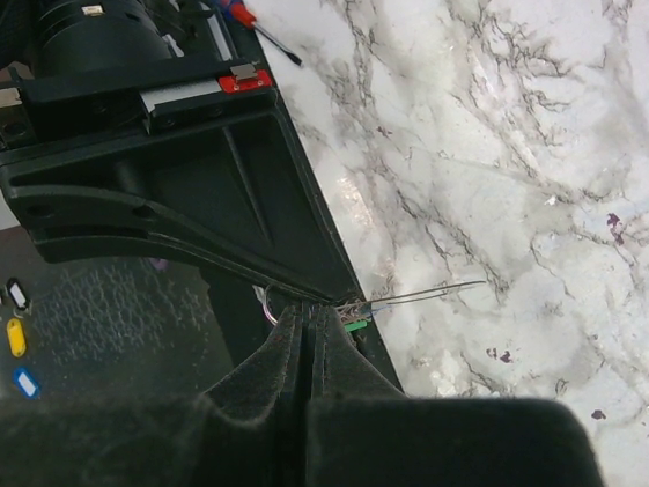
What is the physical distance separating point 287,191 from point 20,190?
0.090 metres

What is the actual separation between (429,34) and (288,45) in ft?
0.451

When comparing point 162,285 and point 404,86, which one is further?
point 162,285

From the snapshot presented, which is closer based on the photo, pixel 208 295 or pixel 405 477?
pixel 405 477

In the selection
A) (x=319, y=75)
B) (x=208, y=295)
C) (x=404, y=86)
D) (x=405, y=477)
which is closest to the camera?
(x=405, y=477)

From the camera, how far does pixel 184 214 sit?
165mm

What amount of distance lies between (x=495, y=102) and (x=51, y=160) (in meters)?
0.338

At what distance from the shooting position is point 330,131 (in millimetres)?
430

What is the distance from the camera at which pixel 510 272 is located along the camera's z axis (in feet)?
1.210

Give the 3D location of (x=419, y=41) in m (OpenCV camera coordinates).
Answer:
(0.084, -0.178, 0.401)

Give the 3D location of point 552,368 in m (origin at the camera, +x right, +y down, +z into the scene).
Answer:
(0.183, 0.100, 0.355)

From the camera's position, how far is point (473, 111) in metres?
0.383

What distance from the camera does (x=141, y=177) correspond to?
161mm

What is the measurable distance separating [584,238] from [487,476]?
0.375 m

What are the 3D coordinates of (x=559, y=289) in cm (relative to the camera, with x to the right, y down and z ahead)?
(18.7, 3.7, 35.5)

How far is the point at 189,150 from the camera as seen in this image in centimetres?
16.9

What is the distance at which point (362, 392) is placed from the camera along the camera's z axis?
7.6cm

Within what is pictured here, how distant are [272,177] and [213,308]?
319mm

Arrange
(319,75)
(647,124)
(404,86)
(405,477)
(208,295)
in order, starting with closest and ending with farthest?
1. (405,477)
2. (647,124)
3. (404,86)
4. (319,75)
5. (208,295)

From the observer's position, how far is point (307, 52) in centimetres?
44.1

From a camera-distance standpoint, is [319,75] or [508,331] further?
[319,75]

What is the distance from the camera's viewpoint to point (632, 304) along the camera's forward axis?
33.6 cm

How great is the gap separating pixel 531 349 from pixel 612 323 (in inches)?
2.48
